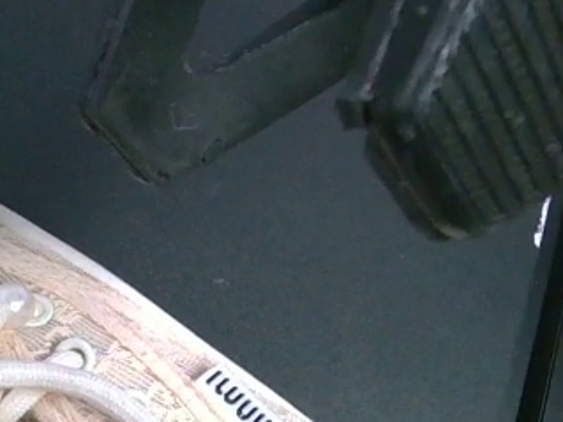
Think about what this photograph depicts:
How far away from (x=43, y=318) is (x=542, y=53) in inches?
4.49

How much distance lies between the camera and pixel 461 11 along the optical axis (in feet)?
0.161

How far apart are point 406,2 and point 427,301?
0.205 metres

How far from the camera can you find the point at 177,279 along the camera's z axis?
8.40 inches

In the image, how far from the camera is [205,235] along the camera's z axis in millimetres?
226

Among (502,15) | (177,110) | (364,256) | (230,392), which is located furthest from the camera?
(364,256)

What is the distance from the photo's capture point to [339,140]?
0.897 ft

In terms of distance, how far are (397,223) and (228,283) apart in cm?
7.4

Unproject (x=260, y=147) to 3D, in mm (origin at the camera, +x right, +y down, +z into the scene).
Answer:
(-8, -22, 257)

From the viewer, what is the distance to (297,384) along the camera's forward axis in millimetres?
210

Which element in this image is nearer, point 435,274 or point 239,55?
point 239,55

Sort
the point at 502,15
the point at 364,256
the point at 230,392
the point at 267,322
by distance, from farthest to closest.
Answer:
the point at 364,256, the point at 267,322, the point at 230,392, the point at 502,15

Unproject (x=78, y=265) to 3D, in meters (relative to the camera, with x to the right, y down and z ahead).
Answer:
(-0.046, 0.012, 0.154)

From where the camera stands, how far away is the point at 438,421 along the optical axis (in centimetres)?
22.1

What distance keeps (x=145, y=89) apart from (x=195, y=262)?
0.137 metres

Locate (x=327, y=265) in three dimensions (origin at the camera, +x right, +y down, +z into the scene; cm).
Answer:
(1.5, 1.9, 23.8)

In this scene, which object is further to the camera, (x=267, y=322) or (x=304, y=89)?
(x=267, y=322)

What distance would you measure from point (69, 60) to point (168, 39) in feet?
0.565

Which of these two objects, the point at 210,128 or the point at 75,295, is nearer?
the point at 210,128

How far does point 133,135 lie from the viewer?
0.086 metres

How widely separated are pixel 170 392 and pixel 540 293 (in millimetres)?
177

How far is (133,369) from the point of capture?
138mm

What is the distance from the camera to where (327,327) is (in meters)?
0.225
